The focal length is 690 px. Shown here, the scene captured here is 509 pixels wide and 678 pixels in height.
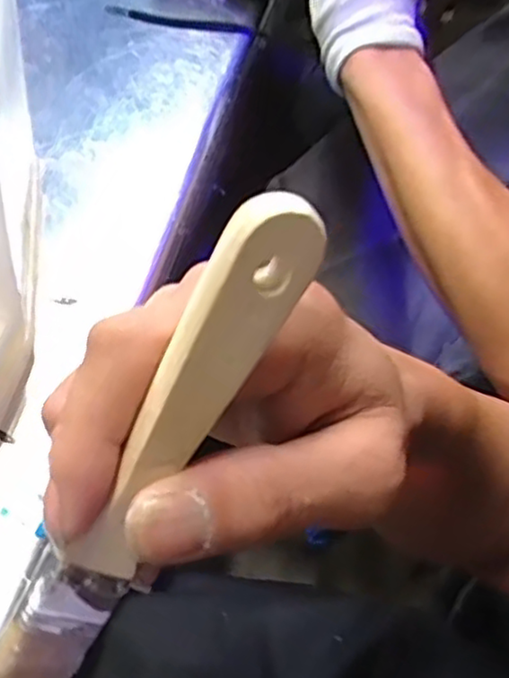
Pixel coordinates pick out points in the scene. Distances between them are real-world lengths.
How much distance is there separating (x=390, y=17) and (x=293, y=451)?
45.0 cm

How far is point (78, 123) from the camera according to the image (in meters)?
0.523

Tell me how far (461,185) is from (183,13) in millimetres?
285

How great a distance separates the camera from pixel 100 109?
529mm

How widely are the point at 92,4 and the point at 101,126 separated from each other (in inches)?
5.30

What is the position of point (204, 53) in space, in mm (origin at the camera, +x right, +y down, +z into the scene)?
(-45, -214, 582)

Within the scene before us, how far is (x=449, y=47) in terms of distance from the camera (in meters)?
0.663

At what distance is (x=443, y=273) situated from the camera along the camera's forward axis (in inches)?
18.60

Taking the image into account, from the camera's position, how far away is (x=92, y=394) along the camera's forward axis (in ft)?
0.521

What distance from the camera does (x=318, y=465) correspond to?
0.180 meters

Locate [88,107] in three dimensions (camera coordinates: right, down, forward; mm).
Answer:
(-126, -165, 530)

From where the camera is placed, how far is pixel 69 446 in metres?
0.157

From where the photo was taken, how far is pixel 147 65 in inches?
22.33

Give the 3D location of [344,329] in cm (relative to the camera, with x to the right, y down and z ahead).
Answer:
(2.2, -0.1, 19.3)

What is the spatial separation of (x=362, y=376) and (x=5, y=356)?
23.8 cm

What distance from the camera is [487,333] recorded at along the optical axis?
1.448 ft
